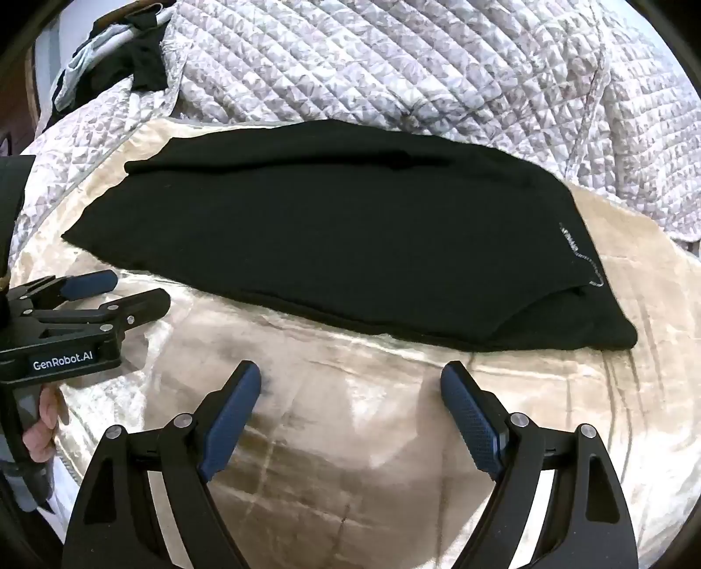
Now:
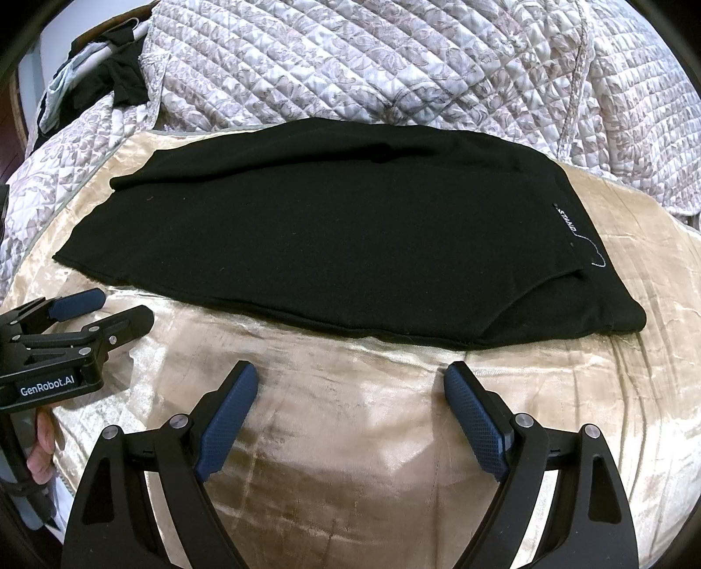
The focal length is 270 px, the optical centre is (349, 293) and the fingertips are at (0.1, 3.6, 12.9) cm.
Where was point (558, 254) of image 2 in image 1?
[560, 271]
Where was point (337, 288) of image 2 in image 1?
[356, 287]
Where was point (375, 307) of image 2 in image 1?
[392, 307]
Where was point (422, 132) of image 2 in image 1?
[437, 143]
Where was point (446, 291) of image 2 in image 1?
[458, 296]
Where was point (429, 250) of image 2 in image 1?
[443, 257]
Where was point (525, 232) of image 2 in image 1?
[531, 247]
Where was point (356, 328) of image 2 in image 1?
[375, 324]
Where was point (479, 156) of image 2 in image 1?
[492, 170]
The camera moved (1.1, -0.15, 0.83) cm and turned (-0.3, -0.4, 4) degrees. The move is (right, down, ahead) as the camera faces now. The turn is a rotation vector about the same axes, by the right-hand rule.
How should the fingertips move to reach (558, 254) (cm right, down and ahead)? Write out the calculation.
In image 1: (560, 271)
Lens distortion: too large to triangulate
Depth ~ 14.2 cm
Right of the camera ~ 14.3 cm
Down from the camera ~ -2.6 cm
Offset = (right, down, depth) - fingertips = (14.3, -2.6, 14.2) - (0.1, 3.6, 12.9) = (14.2, -6.2, 1.3) cm
Is that point where the fingertips would close? no
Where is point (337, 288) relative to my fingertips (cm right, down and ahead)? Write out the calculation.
In image 1: (356, 287)
Lens distortion: small
Without the rotation = (356, 287) rotated by (0.3, 0.4, -4) degrees = (357, 285)
Shift in x = 357 - 337 = 20 px
Pixels from centre = 357 - 349 = 8 px
Depth = (focal length * move right - pixels from centre * move ahead) / shift = (270 * 1.1 - 8 * 0.83) / 20 = (297 - 6.64) / 20 = 290.36 / 20 = 14.5 cm
Right of the camera = (x - centre x) * depth / focal length = (337 - 349) * 14.5 / 270 = -0.6 cm
Down from the camera = (y - centre y) * depth / focal length = (288 - 293) * 14.5 / 270 = -0.3 cm
Offset = (right, down, depth) - fingertips = (-0.6, -0.3, 14.5) - (0.1, 3.6, 12.9) = (-0.7, -3.9, 1.6) cm
Is that point where the fingertips would close? no
